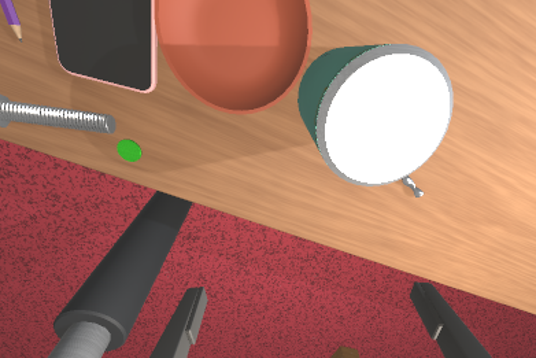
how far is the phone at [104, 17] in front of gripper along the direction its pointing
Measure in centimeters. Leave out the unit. 15.7
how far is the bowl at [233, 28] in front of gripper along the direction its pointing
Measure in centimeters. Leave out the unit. 16.5
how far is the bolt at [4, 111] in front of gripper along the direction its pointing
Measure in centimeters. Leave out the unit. 14.0
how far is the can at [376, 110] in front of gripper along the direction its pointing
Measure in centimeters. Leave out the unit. 6.2
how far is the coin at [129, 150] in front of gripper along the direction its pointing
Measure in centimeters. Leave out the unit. 16.1
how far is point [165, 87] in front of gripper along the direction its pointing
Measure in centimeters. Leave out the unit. 16.6
